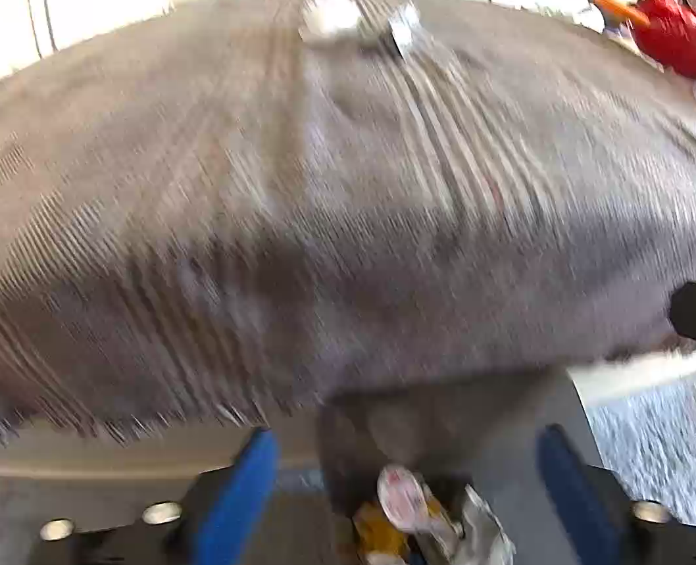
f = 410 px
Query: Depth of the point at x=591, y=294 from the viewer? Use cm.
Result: 19.2
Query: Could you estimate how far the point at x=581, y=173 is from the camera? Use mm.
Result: 167
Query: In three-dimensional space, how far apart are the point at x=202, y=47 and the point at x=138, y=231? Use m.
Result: 0.240
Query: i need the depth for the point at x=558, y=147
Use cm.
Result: 18.1
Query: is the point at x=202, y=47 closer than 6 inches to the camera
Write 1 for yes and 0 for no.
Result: 0
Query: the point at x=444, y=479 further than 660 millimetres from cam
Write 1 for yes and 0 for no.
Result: 0
